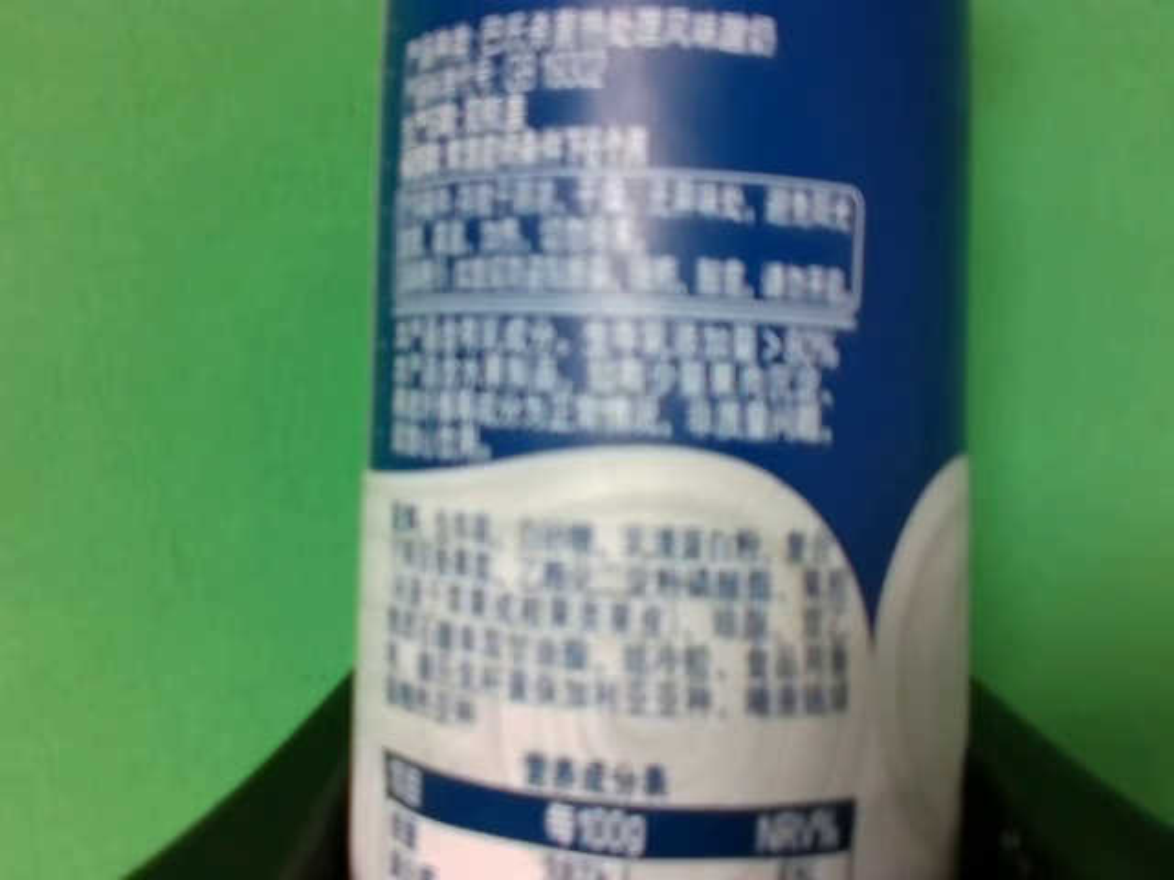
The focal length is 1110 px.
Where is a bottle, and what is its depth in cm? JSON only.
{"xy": [670, 440], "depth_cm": 7.3}
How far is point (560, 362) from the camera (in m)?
0.07
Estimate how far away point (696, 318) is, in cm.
7.3
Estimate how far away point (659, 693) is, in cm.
7.2
